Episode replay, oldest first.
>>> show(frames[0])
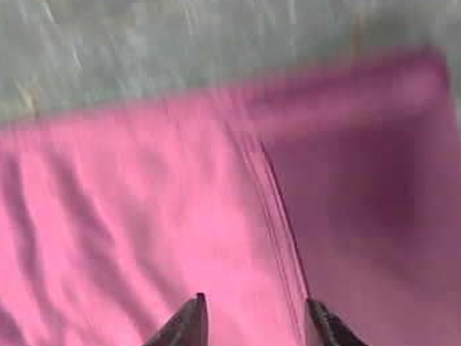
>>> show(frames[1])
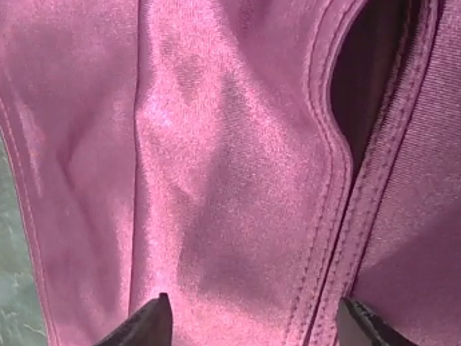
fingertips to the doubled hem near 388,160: 6 cm.
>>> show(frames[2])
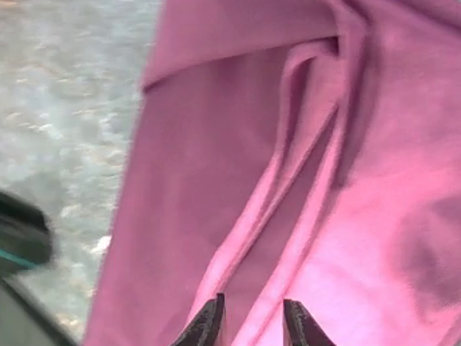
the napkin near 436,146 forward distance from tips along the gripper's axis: 5 cm.
